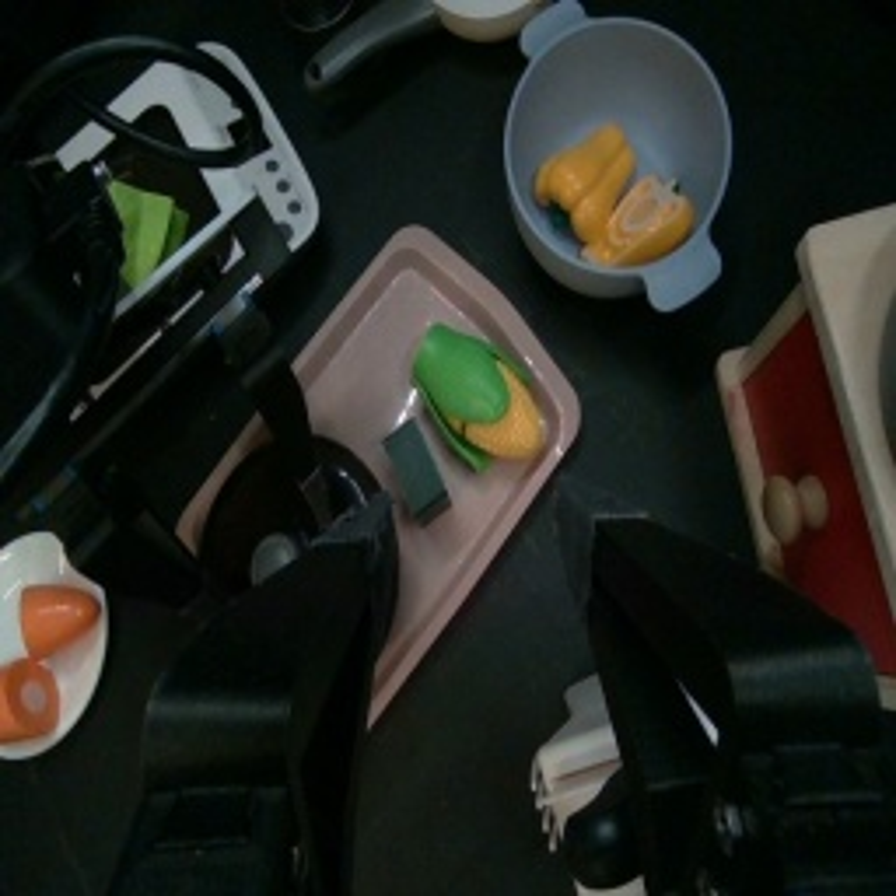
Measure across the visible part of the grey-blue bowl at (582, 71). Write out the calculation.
Real size ≈ 12.1 cm
Edges: (507, 145), (730, 167)
Size in the image = √((730 − 507)² + (167 − 145)²) = 224 px
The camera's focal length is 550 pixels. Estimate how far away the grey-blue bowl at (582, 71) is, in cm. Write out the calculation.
Distance from the camera = focal length × real size / size in the image = 550 × 12.1 / 224 = 29.7 cm
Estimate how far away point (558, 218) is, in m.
0.340
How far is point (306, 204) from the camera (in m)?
0.353
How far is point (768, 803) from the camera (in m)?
0.068
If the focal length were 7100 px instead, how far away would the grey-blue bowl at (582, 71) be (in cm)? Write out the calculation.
Distance from the camera = focal length × real size / size in the image = 7100 × 12.1 / 224 = 383.5 cm
